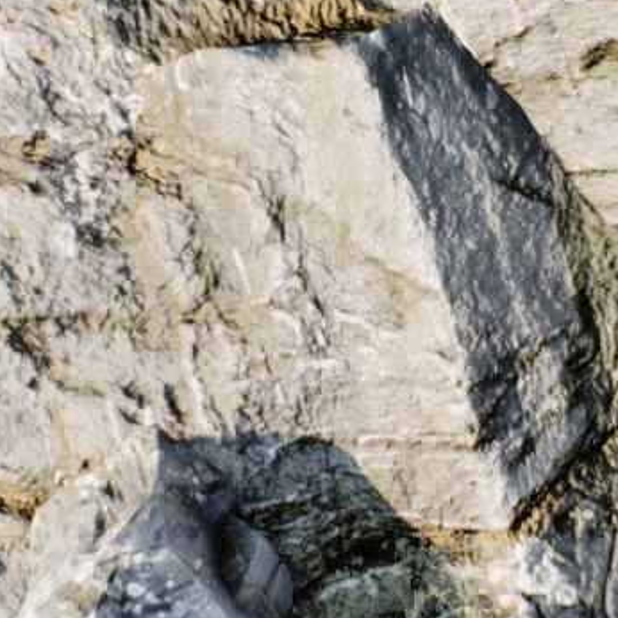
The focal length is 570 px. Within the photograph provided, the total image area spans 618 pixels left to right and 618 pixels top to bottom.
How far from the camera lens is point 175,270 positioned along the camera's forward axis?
6547mm

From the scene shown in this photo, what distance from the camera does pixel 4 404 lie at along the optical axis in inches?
286

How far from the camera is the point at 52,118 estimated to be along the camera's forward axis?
6.27 meters

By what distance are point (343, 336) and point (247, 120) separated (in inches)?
96.9

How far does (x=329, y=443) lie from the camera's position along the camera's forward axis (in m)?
6.85

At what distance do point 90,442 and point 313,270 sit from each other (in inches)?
132

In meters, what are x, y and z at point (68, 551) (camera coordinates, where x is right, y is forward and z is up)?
(-2.35, 6.51, -2.32)

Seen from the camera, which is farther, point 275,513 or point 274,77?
point 275,513

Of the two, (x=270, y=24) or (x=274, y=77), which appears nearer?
(x=274, y=77)

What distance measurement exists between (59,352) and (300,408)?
281 cm

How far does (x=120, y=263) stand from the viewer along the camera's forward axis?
6.61 meters

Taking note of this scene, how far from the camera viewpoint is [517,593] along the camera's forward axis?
21.9 ft

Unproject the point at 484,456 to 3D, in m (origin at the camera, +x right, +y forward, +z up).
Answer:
(1.85, 6.14, -1.48)

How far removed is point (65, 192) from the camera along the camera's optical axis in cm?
647

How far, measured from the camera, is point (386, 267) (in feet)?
18.4

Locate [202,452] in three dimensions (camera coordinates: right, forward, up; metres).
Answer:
(-1.17, 7.09, -1.56)

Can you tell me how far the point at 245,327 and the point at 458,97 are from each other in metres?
3.40

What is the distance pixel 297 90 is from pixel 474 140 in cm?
180

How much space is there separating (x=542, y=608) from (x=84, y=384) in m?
5.63

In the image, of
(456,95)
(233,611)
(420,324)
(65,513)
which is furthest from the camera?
(65,513)

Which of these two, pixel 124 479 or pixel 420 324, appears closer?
pixel 420 324

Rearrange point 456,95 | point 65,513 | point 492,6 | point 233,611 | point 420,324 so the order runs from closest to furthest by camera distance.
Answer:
point 492,6 < point 456,95 < point 420,324 < point 233,611 < point 65,513

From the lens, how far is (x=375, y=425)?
6.46 meters
